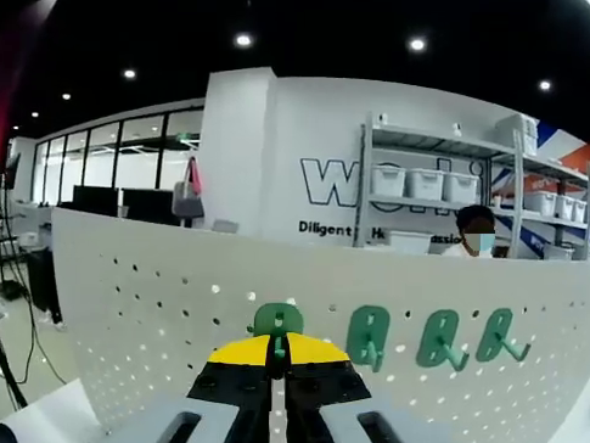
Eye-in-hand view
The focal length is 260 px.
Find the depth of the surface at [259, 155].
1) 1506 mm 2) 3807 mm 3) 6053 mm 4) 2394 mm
4
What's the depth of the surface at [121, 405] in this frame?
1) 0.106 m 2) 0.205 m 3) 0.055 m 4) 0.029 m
2
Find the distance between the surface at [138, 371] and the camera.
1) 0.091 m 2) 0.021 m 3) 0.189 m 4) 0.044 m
3
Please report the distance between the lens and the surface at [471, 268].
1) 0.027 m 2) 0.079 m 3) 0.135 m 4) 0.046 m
3
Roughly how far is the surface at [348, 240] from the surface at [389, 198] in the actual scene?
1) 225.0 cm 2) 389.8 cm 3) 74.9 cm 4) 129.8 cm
3
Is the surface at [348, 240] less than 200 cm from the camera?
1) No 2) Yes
1
